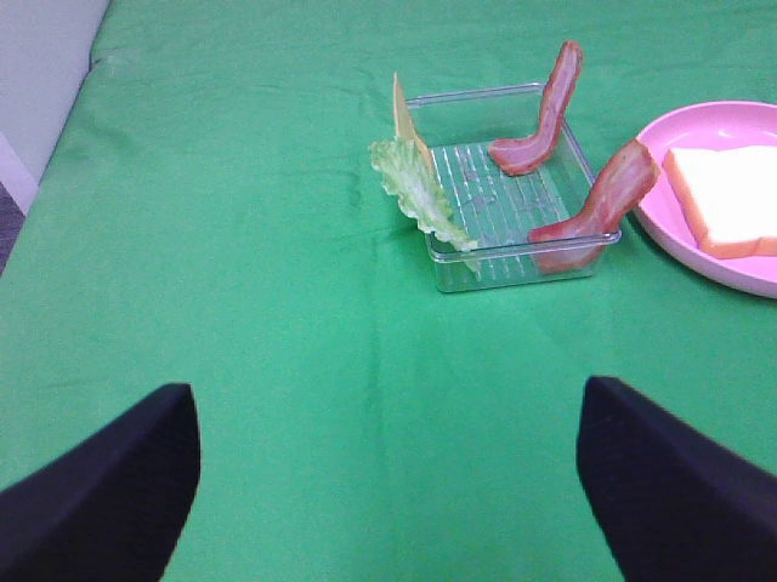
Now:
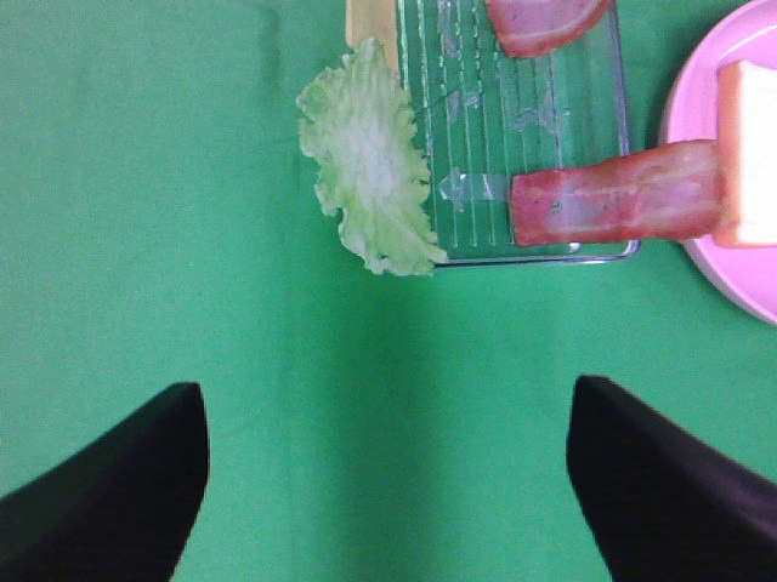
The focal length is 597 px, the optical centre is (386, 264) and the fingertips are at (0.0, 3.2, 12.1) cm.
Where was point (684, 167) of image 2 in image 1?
[624, 162]
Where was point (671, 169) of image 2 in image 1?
[618, 167]
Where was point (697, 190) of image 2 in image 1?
[636, 169]
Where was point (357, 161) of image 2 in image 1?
[409, 188]
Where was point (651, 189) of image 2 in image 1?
[612, 187]
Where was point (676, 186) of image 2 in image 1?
[624, 174]
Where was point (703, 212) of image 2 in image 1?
[644, 177]
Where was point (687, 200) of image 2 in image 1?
[633, 177]
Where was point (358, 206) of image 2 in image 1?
[411, 201]
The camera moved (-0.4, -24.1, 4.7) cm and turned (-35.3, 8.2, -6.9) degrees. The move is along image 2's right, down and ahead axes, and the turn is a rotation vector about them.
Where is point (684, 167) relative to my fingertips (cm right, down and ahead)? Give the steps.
Same point in image 1: (624, 162)
Lens distortion: small
With the camera's turn undone = (624, 162) rotated by (35.3, -8.2, 6.9) degrees = (632, -268)
Disparity in y = -268 - 167 = -435 px
Pixels from centre = -268 - 264 = -532 px
Depth = (focal length * move down - pixels from centre * move ahead) / disparity = (597 * (-24.1) - (-532) * 4.7) / (-435) = (-14387.7 - (-2500.4)) / (-435) = -11887.3 / (-435) = 27.3 cm
Right of the camera ~ 13.5 cm
Down from the camera ~ -4.4 cm
Offset = (right, down, depth) - fingertips = (13.5, -4.4, 27.3) - (0.0, 3.2, 12.1) = (13.5, -7.6, 15.2) cm
Is that point where the fingertips would close? no
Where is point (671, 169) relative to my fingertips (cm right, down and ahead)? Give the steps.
Same point in image 1: (618, 167)
Lens distortion: small
With the camera's turn undone = (618, 167) rotated by (35.3, -8.2, 6.9) degrees = (623, -262)
Disparity in y = -262 - 169 = -431 px
Pixels from centre = -262 - 264 = -526 px
Depth = (focal length * move down - pixels from centre * move ahead) / disparity = (597 * (-24.1) - (-526) * 4.7) / (-431) = (-14387.7 - (-2472.2)) / (-431) = -11915.5 / (-431) = 27.6 cm
Right of the camera = (x - centre x) * depth / focal length = (671 - 386) * 27.6 / 597 = 13.2 cm
Down from the camera = (y - centre y) * depth / focal length = (169 - 264) * 27.6 / 597 = -4.4 cm
Offset = (right, down, depth) - fingertips = (13.2, -4.4, 27.6) - (0.0, 3.2, 12.1) = (13.2, -7.6, 15.5) cm
Is that point where the fingertips would close? no
